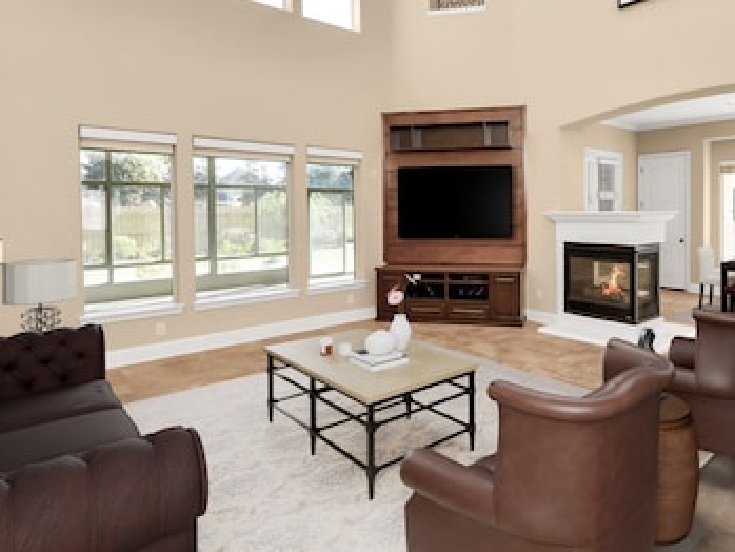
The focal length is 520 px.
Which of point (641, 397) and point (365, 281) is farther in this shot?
point (365, 281)

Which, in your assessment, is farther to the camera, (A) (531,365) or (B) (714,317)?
(A) (531,365)

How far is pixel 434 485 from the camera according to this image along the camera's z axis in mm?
1840

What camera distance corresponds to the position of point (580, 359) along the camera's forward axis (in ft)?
16.0

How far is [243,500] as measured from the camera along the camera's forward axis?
9.92 ft

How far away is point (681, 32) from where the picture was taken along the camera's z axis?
435 cm

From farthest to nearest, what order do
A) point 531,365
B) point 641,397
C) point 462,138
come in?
point 462,138 > point 531,365 > point 641,397

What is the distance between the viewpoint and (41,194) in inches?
210

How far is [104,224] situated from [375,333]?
402 centimetres

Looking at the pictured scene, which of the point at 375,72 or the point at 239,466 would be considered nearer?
the point at 239,466

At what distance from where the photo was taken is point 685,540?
220cm

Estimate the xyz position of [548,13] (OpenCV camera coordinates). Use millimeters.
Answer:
(2244, -3253, 5785)

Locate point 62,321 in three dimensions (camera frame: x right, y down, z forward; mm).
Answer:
(-2574, 335, 5509)

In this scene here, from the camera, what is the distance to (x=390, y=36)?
7.01m

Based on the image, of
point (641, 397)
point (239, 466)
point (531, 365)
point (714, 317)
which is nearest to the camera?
point (641, 397)

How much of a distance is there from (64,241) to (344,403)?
3.06 meters

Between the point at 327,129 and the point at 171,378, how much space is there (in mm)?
3277

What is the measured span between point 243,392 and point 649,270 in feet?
13.7

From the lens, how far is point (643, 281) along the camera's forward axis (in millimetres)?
5184

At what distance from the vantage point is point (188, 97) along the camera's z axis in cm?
583

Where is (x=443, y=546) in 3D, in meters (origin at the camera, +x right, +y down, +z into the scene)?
(0.29, 0.92, 1.92)

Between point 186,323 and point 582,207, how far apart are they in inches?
191

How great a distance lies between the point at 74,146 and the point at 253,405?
9.88 feet
